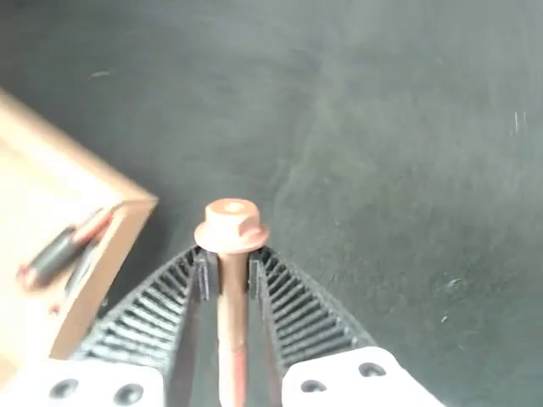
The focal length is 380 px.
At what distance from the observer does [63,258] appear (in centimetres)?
21.6

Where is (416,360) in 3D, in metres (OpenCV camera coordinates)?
(0.079, 0.084, 0.199)

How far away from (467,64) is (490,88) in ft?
0.053

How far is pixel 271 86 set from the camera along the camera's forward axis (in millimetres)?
207

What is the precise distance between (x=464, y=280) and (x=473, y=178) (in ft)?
0.169

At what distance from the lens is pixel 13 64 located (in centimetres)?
23.3

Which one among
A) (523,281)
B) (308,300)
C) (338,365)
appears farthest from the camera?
(523,281)

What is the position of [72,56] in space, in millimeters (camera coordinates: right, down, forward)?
(-111, -83, 226)

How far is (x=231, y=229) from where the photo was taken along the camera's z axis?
0.121m

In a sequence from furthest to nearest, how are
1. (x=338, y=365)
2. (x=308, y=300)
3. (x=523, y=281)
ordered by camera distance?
(x=523, y=281) → (x=308, y=300) → (x=338, y=365)

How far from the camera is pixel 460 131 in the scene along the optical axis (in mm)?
194

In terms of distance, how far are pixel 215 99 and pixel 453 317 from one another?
0.553 ft

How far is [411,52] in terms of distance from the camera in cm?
19.6

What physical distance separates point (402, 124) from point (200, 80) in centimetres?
11.0

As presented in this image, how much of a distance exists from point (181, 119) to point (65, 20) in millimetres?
94

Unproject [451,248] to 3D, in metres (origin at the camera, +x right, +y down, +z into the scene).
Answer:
(0.095, 0.025, 0.196)

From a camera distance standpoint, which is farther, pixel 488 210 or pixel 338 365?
pixel 488 210

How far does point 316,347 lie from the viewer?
87 millimetres

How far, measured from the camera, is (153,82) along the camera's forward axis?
0.218 metres

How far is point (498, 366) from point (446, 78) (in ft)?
0.483

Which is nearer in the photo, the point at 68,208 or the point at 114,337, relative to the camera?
the point at 114,337

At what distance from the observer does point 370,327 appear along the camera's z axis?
0.202 meters

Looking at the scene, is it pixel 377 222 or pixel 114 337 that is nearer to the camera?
pixel 114 337
